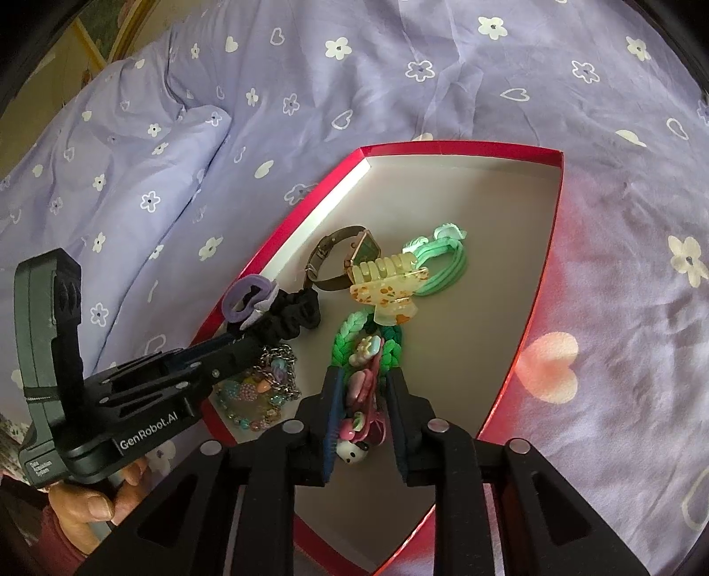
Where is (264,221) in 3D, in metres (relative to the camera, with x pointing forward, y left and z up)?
(0.291, 0.110, 0.095)

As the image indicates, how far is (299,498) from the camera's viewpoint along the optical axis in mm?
118

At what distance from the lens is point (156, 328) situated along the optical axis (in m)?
0.28

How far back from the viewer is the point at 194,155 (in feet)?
1.49

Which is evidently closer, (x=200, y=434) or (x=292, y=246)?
(x=200, y=434)

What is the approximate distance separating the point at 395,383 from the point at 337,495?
0.231ft

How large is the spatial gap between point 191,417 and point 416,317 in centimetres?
13.0

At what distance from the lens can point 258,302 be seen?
0.579 feet

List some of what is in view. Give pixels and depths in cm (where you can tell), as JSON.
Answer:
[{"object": "red-rimmed box", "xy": [461, 148], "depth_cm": 20.1}, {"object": "green braided band", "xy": [350, 332]}, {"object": "pillow", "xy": [124, 169]}, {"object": "pink charm bracelet", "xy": [364, 399]}, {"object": "gold watch", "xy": [341, 262]}]

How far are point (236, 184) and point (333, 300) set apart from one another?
13.50 inches

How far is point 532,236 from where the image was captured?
146 millimetres

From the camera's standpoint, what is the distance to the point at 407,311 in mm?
148

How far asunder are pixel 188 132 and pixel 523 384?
711 mm

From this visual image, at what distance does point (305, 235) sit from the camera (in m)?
0.25

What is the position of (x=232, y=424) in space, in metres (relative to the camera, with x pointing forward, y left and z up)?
(0.162, 0.089, -0.084)

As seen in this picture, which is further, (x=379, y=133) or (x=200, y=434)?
(x=379, y=133)

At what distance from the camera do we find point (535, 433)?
0.09 m

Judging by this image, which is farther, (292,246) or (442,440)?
(292,246)
